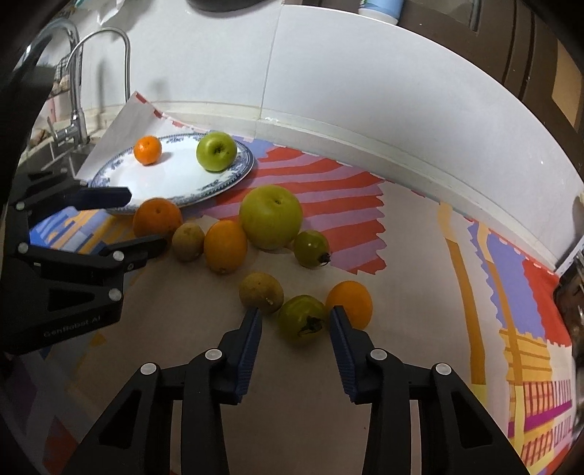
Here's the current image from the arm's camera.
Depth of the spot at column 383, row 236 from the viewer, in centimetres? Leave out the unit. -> 22.5
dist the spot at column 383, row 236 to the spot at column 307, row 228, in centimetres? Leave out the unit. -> 8.3
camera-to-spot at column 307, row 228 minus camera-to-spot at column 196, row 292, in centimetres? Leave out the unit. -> 6.8
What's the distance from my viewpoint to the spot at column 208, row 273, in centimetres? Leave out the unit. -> 15.6
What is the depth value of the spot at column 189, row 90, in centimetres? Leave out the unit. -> 29.7
